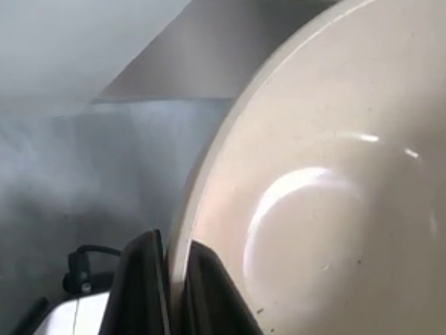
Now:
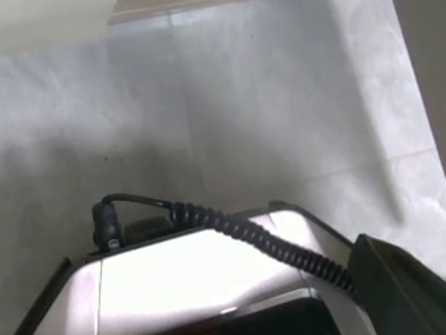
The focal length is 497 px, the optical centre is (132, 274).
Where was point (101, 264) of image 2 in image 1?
[77, 303]
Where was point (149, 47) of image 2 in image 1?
[111, 128]
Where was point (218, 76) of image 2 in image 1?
[165, 158]
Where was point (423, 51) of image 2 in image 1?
hidden
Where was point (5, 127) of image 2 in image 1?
out of view
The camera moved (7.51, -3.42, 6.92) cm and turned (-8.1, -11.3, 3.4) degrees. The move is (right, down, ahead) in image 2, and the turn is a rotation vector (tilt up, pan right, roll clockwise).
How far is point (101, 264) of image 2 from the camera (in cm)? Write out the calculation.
Match in image 1: (77, 303)
Lens distortion: small
With the camera's turn undone = (77, 303) rotated by (8.1, 11.3, -3.4) degrees = (175, 233)
Parallax in x = 175 - 101 = 74 px
Pixels from centre = 175 - 132 = 43 px
Depth = (focal length * move right - pixels from centre * move ahead) / parallax = (497 * 7.51 - 43 * 6.92) / 74 = (3732.47 - 297.56) / 74 = 3434.91 / 74 = 46.4 cm
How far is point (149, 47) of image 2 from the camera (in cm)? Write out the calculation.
Match in image 1: (111, 128)
Lens distortion: small
With the camera's turn undone = (111, 128) rotated by (8.1, 11.3, -3.4) degrees = (200, 44)
Parallax in x = 200 - 149 = 51 px
Pixels from centre = 200 - 132 = 68 px
Depth = (focal length * move right - pixels from centre * move ahead) / parallax = (497 * 7.51 - 68 * 6.92) / 51 = (3732.47 - 470.56) / 51 = 3261.91 / 51 = 64.0 cm
